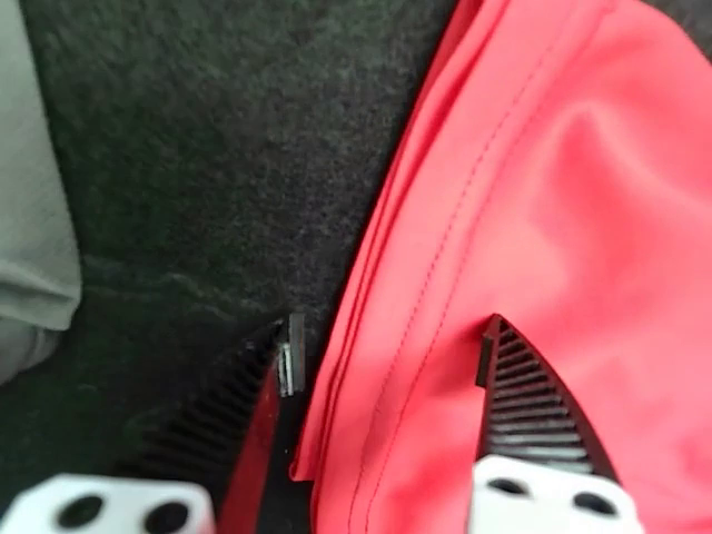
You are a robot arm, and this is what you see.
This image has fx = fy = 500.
So how far is the dark table located at (201, 167) from the red shirt located at (556, 223)?
A: 365 mm
B: 178 mm
C: 752 mm
D: 86 mm
Answer: D: 86 mm
Depth reading at the surface at (508, 300)?
A: 78 mm
B: 47 mm
C: 129 mm
Answer: C: 129 mm
Estimate the camera's range to the red shirt located at (556, 223).
A: 268 mm
B: 127 mm
Answer: B: 127 mm
I'm checking: the dark table located at (201, 167) further than 200 mm from the camera?
A: Yes
B: No
Answer: B: No
Distance of the surface at (547, 139) from the lens?
A: 30 mm
B: 59 mm
C: 116 mm
Answer: C: 116 mm
Please determine how far apart the surface at (200, 214) and the surface at (18, 388) are.
A: 65 mm
B: 15 mm
C: 133 mm
D: 31 mm
Answer: A: 65 mm
